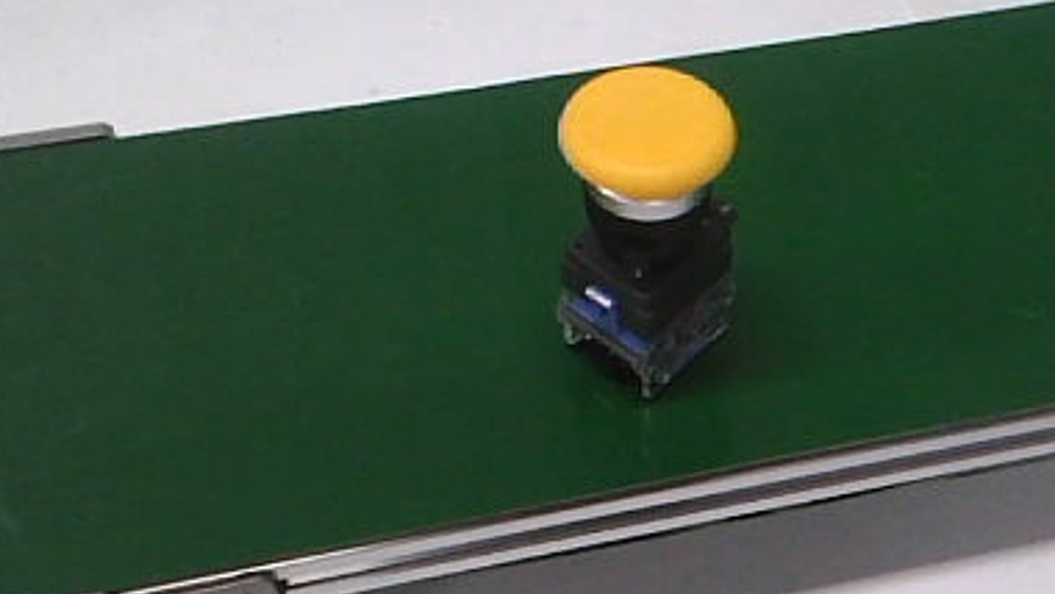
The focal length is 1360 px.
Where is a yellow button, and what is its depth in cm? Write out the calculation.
Location: (648, 134)
Edges: (559, 133), (737, 133)
Apparent size = 737 - 559 = 178 px
Physical size ~ 3.7 cm
Distance = focal length * physical size / apparent size = 1360 * 3.7 / 178 = 28.3 cm
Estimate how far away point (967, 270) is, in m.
0.369
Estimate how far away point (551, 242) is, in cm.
37.2
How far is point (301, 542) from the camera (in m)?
0.315
